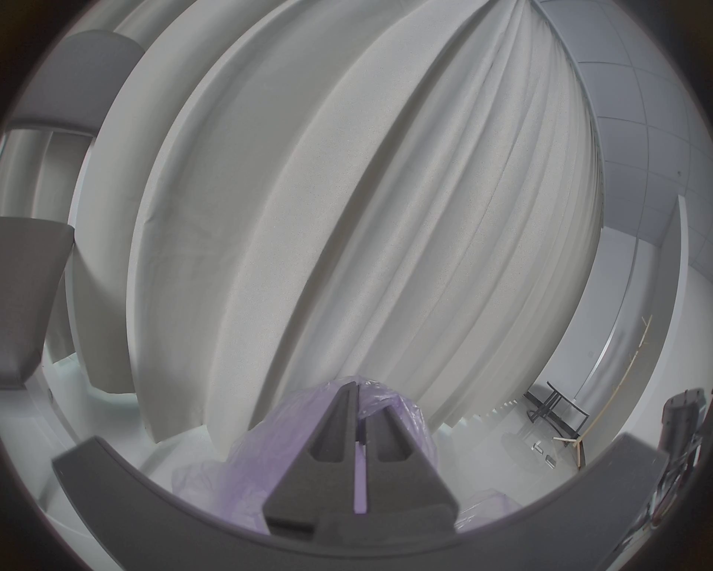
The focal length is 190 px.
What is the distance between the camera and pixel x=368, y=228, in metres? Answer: 0.287 m
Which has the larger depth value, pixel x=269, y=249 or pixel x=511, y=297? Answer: pixel x=511, y=297
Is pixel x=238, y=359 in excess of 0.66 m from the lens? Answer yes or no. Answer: no
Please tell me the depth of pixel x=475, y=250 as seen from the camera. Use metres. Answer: 0.414 m
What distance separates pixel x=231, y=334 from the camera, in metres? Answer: 0.280 m
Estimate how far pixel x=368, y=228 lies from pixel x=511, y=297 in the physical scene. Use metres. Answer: 0.542 m
